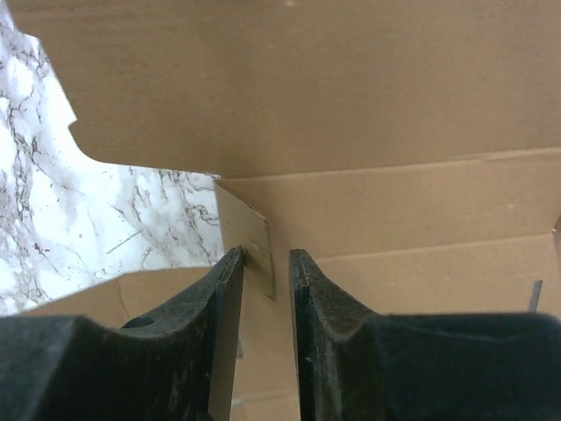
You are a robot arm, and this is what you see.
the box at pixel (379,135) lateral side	Right
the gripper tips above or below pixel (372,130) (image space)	Below
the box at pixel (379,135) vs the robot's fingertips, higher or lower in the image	Higher
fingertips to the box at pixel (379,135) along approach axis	3.4 centimeters
